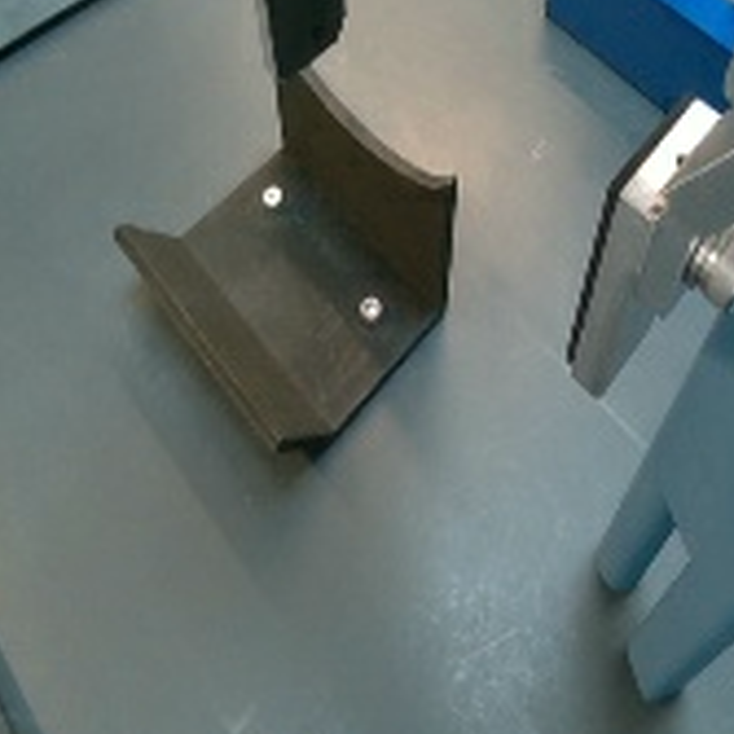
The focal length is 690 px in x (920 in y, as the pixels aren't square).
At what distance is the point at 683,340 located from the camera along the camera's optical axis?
1.096ft

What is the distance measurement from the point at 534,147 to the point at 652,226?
0.298 meters

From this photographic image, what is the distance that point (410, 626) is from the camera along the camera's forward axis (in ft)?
0.938

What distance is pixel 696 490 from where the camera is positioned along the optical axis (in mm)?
205

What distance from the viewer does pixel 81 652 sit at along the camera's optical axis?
0.287 m

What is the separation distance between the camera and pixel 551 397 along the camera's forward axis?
0.324 metres

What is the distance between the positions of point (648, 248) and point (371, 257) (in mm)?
248

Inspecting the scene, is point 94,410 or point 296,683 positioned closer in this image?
point 296,683

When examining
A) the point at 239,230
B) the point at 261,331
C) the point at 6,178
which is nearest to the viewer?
the point at 261,331

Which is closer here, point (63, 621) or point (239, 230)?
point (63, 621)

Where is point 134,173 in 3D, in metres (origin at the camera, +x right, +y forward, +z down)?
(-0.130, 0.387, -0.082)

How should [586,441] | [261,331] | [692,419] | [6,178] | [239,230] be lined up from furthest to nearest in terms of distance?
1. [6,178]
2. [239,230]
3. [261,331]
4. [586,441]
5. [692,419]

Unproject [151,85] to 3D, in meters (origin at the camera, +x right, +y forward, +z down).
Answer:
(-0.130, 0.415, -0.128)

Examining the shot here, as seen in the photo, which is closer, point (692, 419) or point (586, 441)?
point (692, 419)

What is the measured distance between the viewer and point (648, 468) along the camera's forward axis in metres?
0.234

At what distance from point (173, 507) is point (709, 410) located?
0.221 meters

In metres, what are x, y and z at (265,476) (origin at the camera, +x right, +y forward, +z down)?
(-0.045, 0.314, 0.037)

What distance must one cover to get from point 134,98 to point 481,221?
0.708ft

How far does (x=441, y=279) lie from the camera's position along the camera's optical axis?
32.2 centimetres

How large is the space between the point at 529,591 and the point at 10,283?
0.281m

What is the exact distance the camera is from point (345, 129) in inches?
12.54

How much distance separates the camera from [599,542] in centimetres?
29.6

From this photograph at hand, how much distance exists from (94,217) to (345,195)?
13.9 cm
